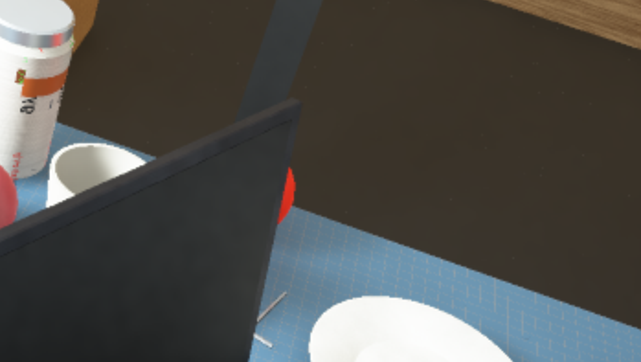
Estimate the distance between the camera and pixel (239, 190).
Pixel (239, 190) has a depth from the camera of 674 mm.
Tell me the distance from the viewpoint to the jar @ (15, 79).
From the look of it, the jar @ (15, 79) is 845 mm from the camera.
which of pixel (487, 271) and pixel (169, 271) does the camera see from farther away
Looking at pixel (487, 271) and pixel (169, 271), the one further back is pixel (487, 271).
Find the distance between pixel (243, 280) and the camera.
The distance between the lens and pixel (243, 280) is 726 mm.
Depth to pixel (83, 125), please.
The camera is separated from pixel (83, 125) by 2711 mm.
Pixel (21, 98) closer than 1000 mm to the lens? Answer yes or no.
yes
